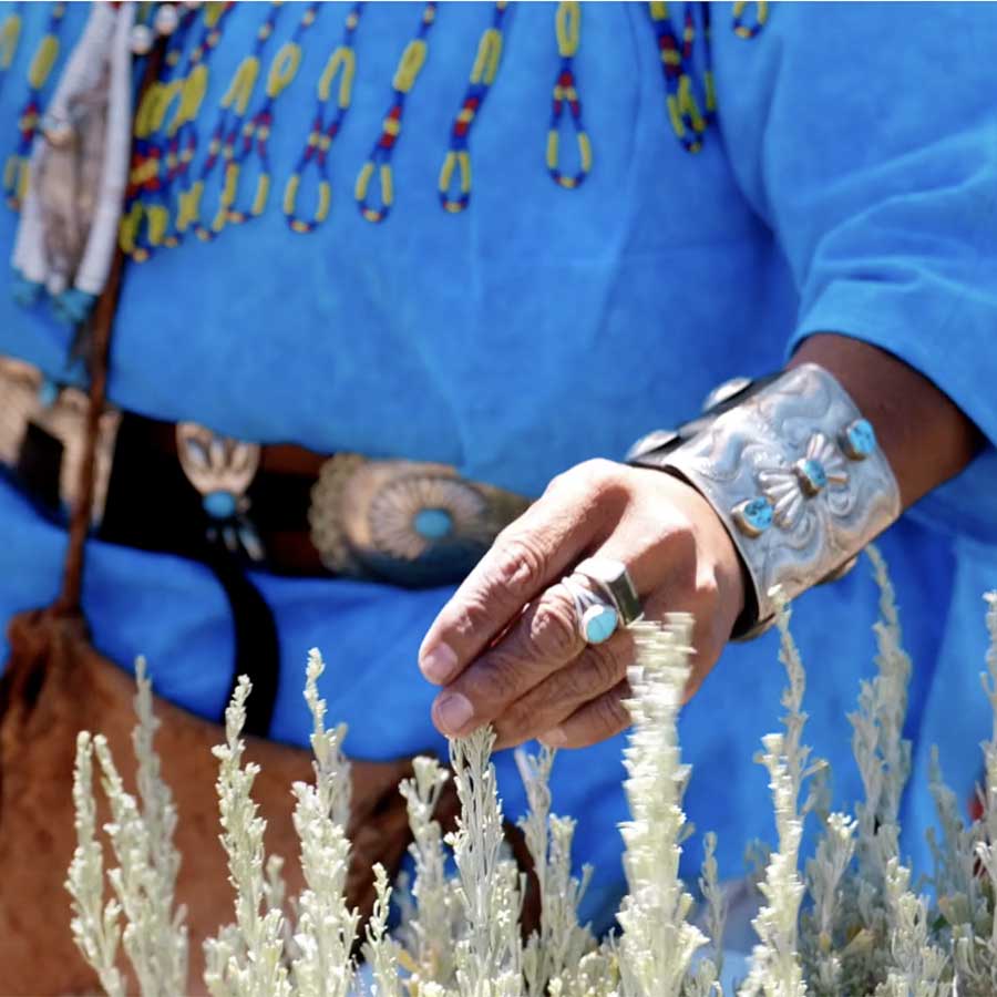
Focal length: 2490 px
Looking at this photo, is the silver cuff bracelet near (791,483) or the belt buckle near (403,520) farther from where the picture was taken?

The belt buckle

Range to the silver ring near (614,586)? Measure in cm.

74.9 centimeters

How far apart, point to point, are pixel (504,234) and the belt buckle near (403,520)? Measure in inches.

5.0 inches

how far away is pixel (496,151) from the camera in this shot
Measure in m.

0.973 meters

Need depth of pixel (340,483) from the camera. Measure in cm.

101.8 centimeters

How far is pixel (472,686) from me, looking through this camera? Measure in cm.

73.1 centimeters

